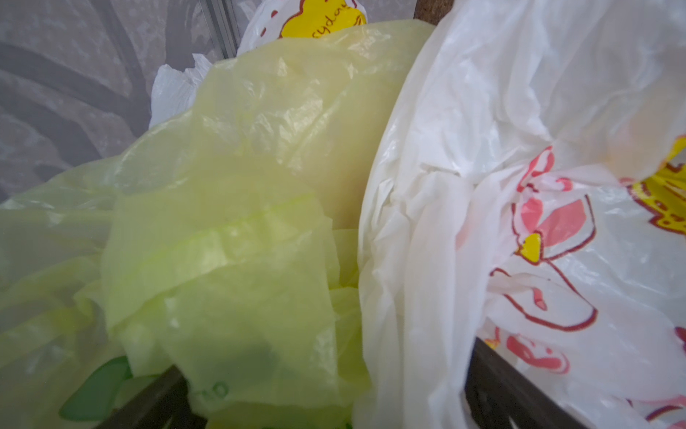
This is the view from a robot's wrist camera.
Is it pixel column 69, row 46 or pixel column 529, row 374 that's farther from the camera? Format: JSON
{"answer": "pixel column 69, row 46"}

How far off is pixel column 468, row 101 from whoever took this picture (centimetres)? A rough figure will do. Format: JSON
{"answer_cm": 8}

depth from camera for pixel column 443, row 168
Report lengths in centimetres. A rough figure will do. Format: JSON
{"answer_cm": 8}

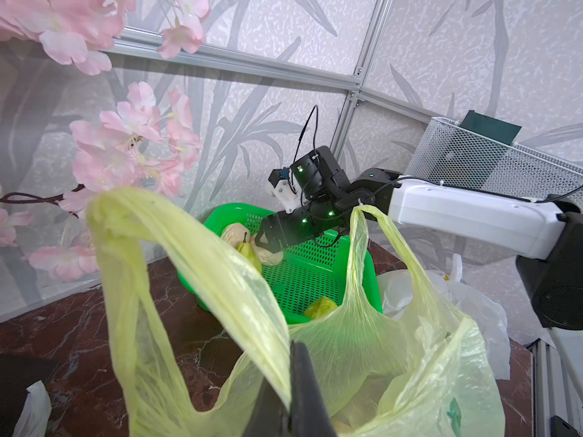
Is it pixel column 499, row 149 or pixel column 187, row 224 that's farther from the camera? Format: JSON
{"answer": "pixel column 499, row 149"}

How far off is pixel column 368, row 278 from whoever took this picture (centimetres)? A rough figure will do. Format: JSON
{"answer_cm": 52}

depth from camera for pixel column 16, row 217
Report lengths in centimetres. A rough figure will do. Format: JSON
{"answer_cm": 23}

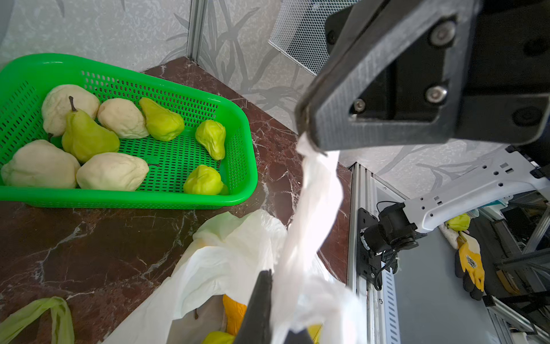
Is it pixel column 112, row 284 or pixel column 304, row 108 that's farther from the camera? Format: JSON
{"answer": "pixel column 112, row 284"}

How far off is pixel column 120, row 131 from whoever took this picture (centimetres)? A rough figure will do. Format: JSON
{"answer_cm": 36}

depth from camera for pixel column 112, row 67
Report lengths in centimetres. A rough figure will do. Format: JSON
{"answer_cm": 37}

